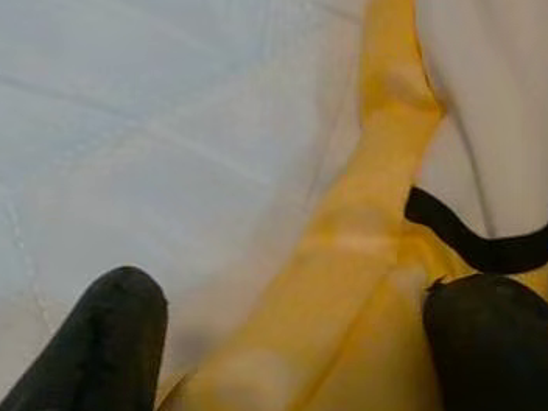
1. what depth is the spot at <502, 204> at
110 mm
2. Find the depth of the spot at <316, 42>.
149 mm
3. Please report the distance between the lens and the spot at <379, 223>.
116 mm
